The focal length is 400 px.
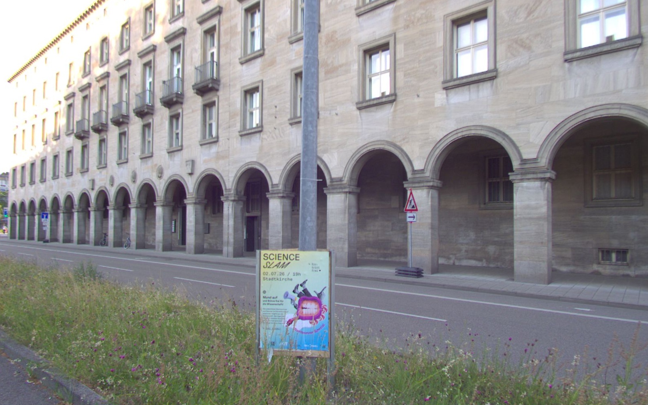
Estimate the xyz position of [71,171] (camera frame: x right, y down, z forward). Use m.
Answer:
(-24.18, -2.86, 37.07)

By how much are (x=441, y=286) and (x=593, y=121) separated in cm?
642

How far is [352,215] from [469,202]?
488 cm

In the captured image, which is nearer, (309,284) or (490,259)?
(309,284)

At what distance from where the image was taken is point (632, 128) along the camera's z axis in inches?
565

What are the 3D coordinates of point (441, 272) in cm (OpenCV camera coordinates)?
(435, 256, 1541)

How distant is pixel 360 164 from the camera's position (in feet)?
56.4

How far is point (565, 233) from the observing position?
50.2 ft

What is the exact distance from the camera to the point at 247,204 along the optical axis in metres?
25.9

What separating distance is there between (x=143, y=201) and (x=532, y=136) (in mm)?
25102

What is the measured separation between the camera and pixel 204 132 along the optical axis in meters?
23.7

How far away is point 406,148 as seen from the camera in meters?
15.5

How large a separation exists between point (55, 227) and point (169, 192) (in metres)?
22.0

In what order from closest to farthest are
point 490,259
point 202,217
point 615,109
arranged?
point 615,109, point 490,259, point 202,217

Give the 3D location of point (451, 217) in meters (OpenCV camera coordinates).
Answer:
(5.46, 0.63, 17.82)

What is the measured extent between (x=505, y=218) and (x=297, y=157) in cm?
909

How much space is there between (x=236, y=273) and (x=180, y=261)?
7220 millimetres

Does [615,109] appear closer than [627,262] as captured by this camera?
Yes

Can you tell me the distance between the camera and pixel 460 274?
14812 mm

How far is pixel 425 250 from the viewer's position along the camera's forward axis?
14.8 metres

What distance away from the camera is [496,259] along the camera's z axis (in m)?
16.6

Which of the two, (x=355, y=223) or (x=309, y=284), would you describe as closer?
(x=309, y=284)

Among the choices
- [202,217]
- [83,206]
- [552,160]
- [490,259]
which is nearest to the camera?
[552,160]
